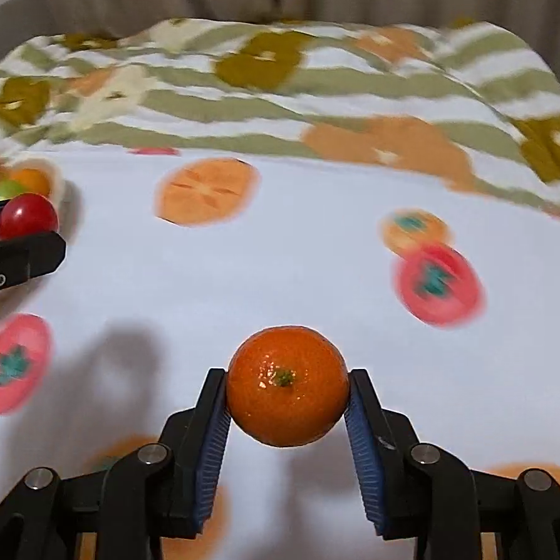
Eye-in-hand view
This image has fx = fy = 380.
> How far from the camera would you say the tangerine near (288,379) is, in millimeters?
The camera is 101mm from the tangerine near (288,379).
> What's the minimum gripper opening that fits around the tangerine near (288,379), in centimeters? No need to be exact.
4cm
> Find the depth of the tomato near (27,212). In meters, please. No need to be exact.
Depth: 0.14m.
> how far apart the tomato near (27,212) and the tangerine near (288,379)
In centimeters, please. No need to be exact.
It's about 14cm.
